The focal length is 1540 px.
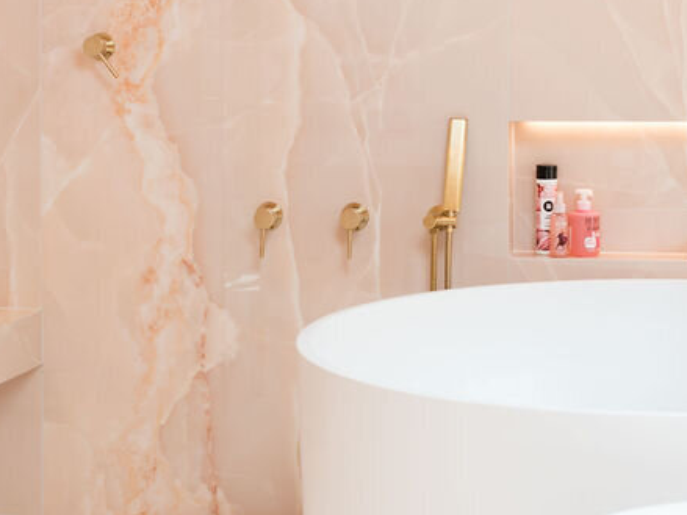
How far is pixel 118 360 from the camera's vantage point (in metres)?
4.08

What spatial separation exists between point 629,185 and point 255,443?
1.18 metres

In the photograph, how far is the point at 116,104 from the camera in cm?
404

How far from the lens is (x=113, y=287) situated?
407 cm

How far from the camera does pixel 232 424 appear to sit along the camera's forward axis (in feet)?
13.3

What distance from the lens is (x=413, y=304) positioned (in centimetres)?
356

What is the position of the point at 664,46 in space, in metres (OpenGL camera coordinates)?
(0.80, 0.53, -3.92)

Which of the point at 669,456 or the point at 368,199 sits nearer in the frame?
the point at 669,456

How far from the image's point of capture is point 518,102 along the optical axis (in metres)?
3.96

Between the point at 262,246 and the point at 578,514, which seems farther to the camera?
the point at 262,246

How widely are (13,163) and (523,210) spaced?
135 centimetres

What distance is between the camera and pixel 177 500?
4.07m

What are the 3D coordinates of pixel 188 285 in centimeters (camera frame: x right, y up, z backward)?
(-41, -7, -405)

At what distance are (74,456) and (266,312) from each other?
0.66 metres

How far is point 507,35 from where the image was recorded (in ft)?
13.0

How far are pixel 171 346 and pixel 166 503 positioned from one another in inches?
16.6

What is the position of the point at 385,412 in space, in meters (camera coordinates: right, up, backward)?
(0.07, -0.24, -2.41)

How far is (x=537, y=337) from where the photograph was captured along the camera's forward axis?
3718 mm

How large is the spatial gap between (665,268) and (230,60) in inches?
48.4

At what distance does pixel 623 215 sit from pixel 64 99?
1.49 meters
